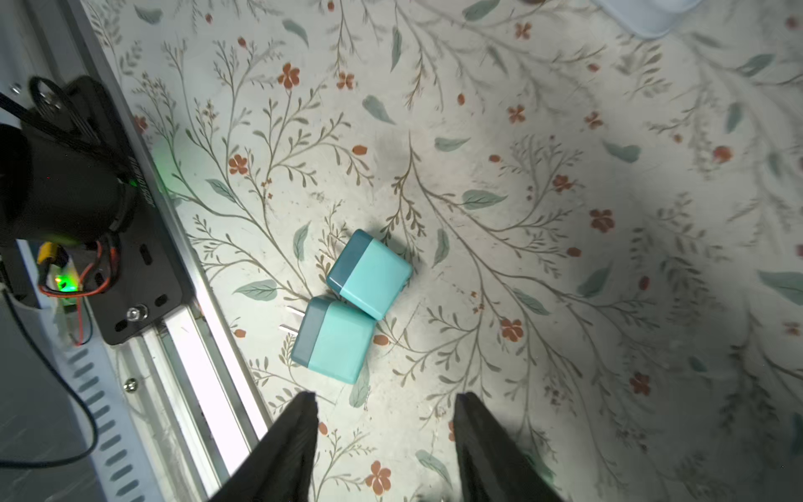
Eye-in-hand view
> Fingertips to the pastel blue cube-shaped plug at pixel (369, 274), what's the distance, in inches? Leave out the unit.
3.7
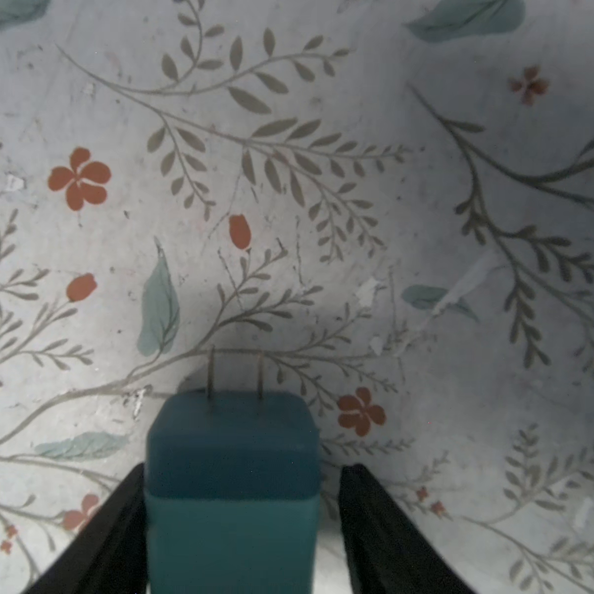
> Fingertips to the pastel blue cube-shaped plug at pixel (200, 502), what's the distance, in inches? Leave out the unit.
1.1
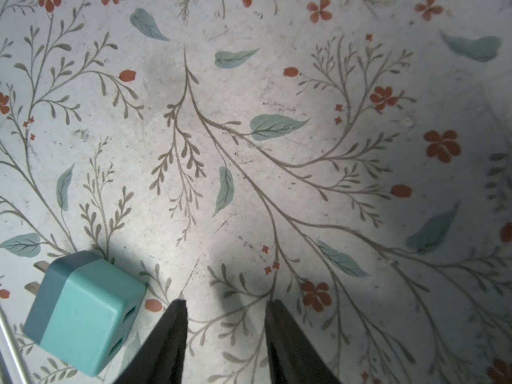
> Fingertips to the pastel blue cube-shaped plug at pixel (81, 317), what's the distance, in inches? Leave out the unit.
2.9
